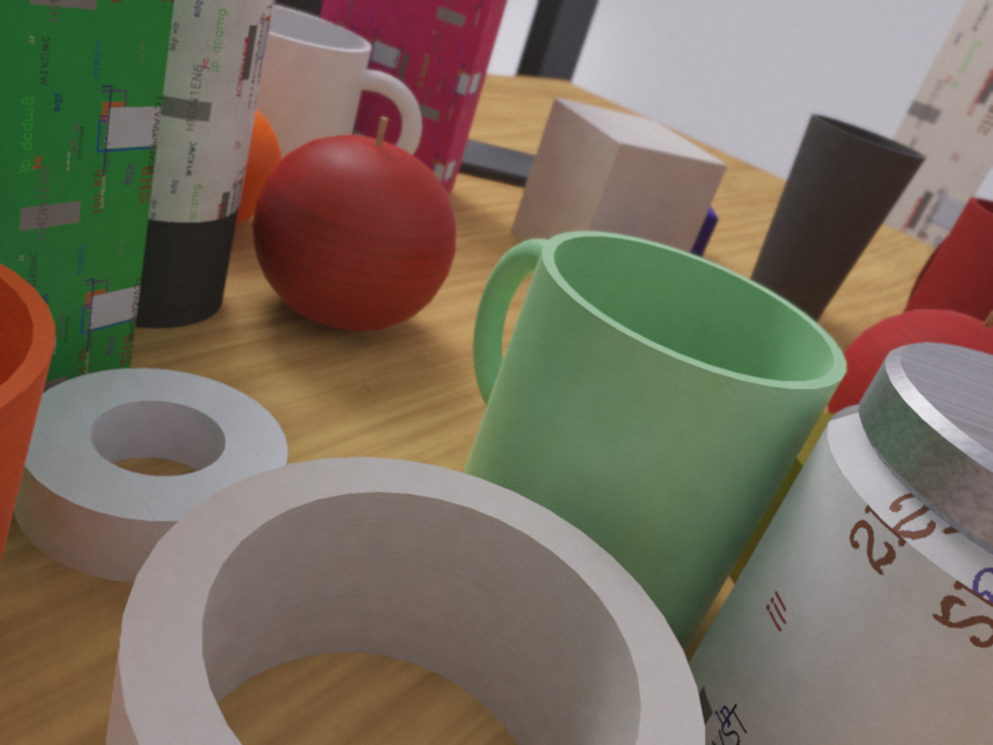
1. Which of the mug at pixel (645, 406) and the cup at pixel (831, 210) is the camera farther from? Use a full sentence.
In terms of distance to the camera, between the mug at pixel (645, 406) and the cup at pixel (831, 210) the larger belongs to the cup.
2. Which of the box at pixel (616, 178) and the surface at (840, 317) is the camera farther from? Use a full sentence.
In terms of distance to the camera, between the box at pixel (616, 178) and the surface at (840, 317) the larger belongs to the surface at (840, 317).
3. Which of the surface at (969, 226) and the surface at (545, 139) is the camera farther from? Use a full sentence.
In terms of distance to the camera, between the surface at (969, 226) and the surface at (545, 139) the larger belongs to the surface at (545, 139).
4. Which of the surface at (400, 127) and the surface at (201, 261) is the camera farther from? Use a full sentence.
In terms of distance to the camera, between the surface at (400, 127) and the surface at (201, 261) the larger belongs to the surface at (400, 127).
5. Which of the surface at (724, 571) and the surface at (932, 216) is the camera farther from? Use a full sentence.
In terms of distance to the camera, between the surface at (724, 571) and the surface at (932, 216) the larger belongs to the surface at (932, 216).
